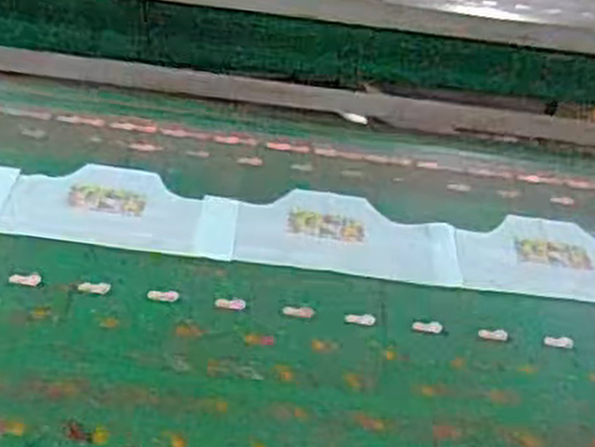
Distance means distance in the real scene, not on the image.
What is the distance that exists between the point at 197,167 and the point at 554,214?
498 mm

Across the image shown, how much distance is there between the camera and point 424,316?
98.3 cm

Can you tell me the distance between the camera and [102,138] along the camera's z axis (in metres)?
1.19

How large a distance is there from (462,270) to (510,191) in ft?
0.69

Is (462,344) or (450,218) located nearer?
(462,344)

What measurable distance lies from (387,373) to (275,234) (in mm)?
243

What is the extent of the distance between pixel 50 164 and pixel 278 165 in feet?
1.01

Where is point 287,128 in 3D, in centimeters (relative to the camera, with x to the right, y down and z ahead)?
(-1.5, -14.6, 130.0)

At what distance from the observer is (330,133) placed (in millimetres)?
1316

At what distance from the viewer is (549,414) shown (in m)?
0.89

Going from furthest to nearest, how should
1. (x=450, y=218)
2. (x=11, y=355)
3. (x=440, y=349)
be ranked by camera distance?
(x=450, y=218) > (x=440, y=349) > (x=11, y=355)

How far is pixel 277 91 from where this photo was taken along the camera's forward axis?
1.53 metres

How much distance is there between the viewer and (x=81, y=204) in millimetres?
1068

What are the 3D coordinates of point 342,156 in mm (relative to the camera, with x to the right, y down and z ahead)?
(65, -97, 1235)

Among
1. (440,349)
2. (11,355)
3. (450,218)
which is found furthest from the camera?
(450,218)

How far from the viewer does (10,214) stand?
1.03 metres

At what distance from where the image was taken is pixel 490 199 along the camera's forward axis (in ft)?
3.92

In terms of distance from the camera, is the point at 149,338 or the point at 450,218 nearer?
the point at 149,338

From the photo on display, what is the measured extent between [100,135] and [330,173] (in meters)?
0.33

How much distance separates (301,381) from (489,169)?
0.49 metres

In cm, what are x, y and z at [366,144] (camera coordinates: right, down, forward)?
(10.4, -12.0, 128.1)

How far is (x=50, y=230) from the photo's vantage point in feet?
3.32
